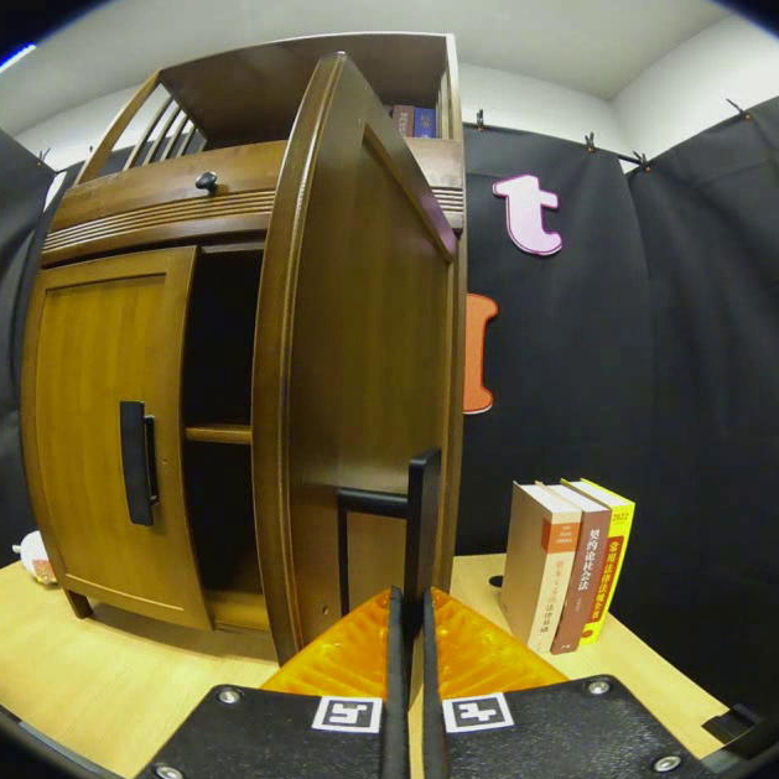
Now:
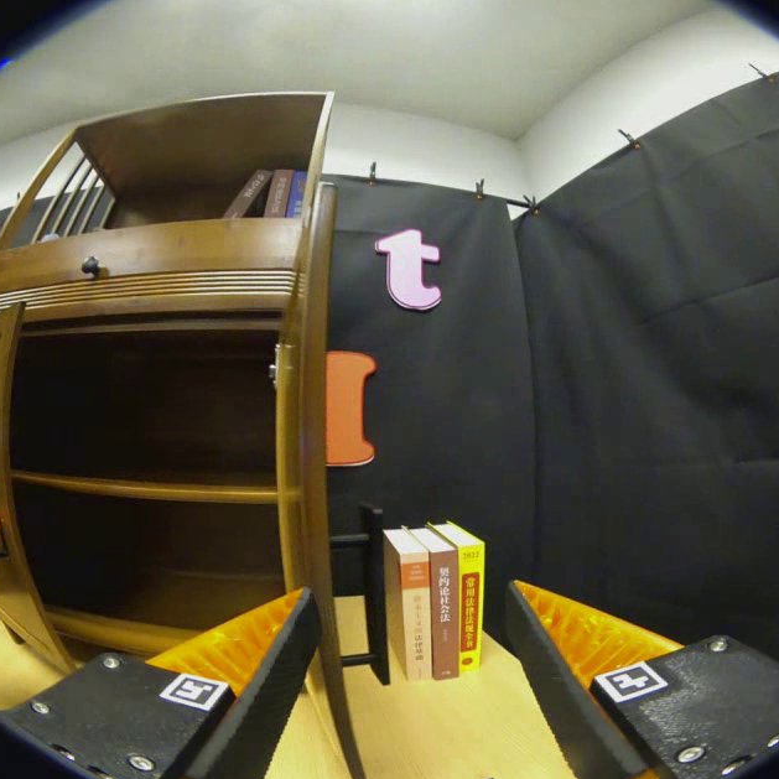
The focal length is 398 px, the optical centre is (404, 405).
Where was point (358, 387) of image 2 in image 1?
[479, 330]
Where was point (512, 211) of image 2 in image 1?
[624, 166]
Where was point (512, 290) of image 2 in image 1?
[631, 244]
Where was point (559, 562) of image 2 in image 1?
[663, 532]
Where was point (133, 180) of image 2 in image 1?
[229, 118]
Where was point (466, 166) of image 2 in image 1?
[564, 121]
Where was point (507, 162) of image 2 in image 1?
[603, 122]
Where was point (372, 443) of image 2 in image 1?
[490, 391]
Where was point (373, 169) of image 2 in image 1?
[480, 116]
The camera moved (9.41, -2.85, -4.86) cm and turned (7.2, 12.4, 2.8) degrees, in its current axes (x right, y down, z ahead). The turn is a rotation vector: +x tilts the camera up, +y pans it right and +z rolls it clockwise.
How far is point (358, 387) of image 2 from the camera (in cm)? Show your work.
Match in image 1: (479, 330)
Lens distortion: too large to triangulate
Depth ≈ 112.6 cm
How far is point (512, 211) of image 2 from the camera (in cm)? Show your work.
Match in image 1: (624, 166)
Lens distortion: too large to triangulate
Depth ≈ 146.6 cm
